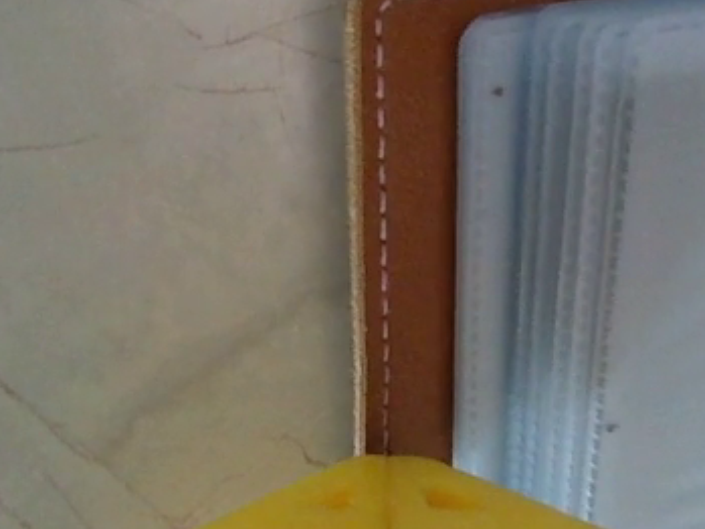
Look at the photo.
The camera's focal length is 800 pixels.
How far does the bench at pixel (49,120) lie from the point of view of this shot? (Unit: m) Leave out the unit.
Answer:
0.072
Find the distance between the point at (390,190) and the camera. (Unit: m) Leave out the unit.
Answer:
0.081
how far away is the point at (263,396) from the camera in this shot
(Unit: m) Leave out the unit.
Answer:
0.093
